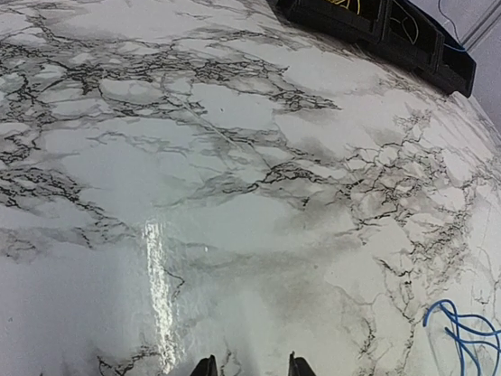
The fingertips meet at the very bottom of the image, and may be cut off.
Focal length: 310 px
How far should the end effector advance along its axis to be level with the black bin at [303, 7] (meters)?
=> 0.271 m
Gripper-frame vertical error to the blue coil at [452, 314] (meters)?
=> Down 0.051 m
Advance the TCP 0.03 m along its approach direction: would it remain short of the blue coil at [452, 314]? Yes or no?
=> Yes
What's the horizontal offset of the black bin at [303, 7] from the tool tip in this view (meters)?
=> Right 0.054 m
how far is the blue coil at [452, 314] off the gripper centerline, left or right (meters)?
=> Right 0.141 m
